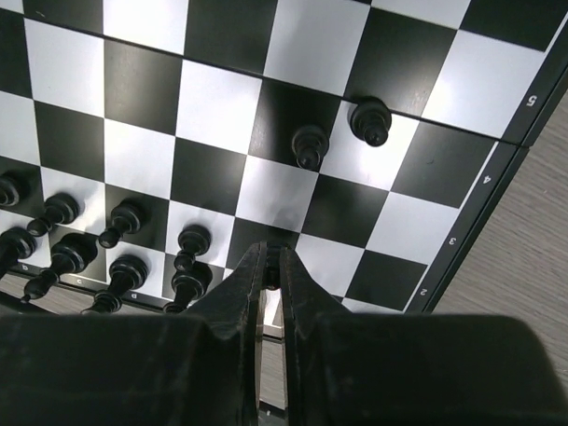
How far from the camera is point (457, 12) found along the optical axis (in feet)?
0.403

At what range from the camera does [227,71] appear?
0.139 metres

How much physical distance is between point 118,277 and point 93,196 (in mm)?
42

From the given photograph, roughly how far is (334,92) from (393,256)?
0.267 feet

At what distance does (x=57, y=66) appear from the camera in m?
0.144

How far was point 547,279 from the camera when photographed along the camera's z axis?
0.190m

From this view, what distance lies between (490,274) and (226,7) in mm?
178

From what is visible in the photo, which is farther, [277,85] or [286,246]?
[286,246]

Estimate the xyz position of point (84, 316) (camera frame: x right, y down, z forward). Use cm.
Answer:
(-1.9, 1.0, 3.4)

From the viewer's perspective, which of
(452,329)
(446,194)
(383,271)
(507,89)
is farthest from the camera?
(383,271)

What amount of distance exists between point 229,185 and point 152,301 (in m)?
0.089

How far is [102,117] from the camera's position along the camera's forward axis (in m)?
0.153

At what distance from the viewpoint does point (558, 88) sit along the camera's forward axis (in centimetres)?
13.1

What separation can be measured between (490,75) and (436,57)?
0.021 metres

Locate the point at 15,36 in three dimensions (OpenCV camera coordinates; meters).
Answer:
(-0.105, -0.069, 0.140)

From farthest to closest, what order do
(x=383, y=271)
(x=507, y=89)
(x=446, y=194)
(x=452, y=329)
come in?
(x=383, y=271) > (x=446, y=194) > (x=507, y=89) > (x=452, y=329)

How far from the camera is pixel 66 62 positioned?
0.143 m

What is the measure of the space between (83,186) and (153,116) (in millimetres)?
53

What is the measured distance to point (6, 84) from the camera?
15.0 centimetres

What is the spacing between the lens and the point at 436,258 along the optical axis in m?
0.172

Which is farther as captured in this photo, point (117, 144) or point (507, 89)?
point (117, 144)

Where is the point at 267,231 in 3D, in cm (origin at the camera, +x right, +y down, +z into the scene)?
(-0.8, 0.9, 17.3)
